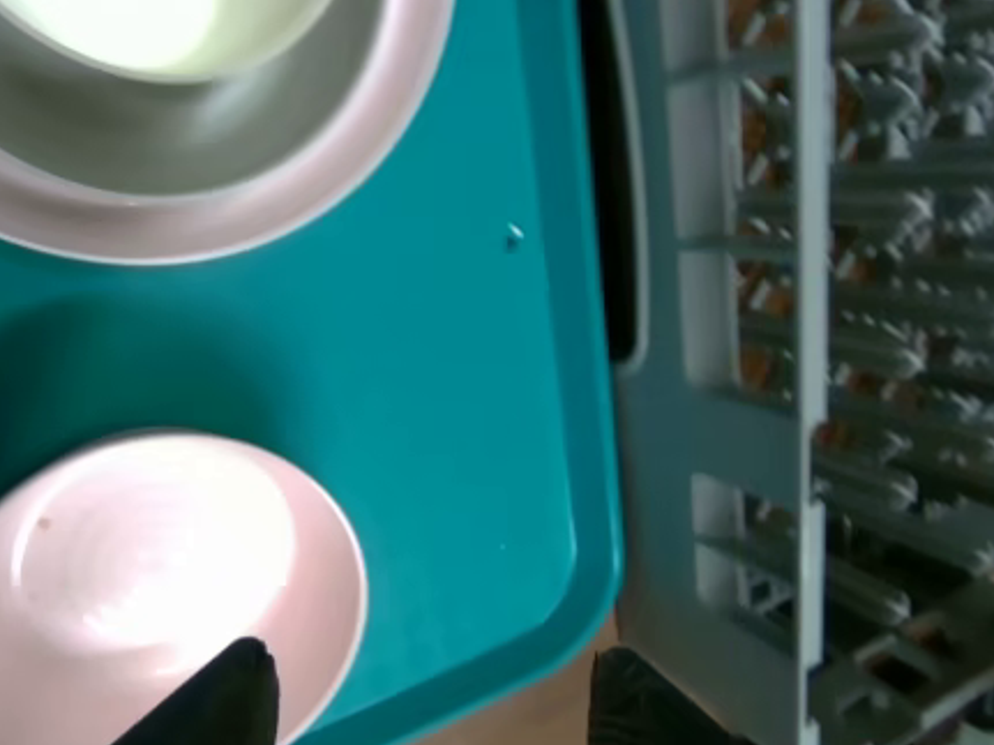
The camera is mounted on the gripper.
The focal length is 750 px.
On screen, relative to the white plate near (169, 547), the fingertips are lower.
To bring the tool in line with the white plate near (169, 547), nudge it left.
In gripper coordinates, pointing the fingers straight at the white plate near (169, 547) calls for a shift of 9.0 cm to the left and 8.0 cm down.
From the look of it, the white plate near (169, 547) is 25.3 cm from the camera.
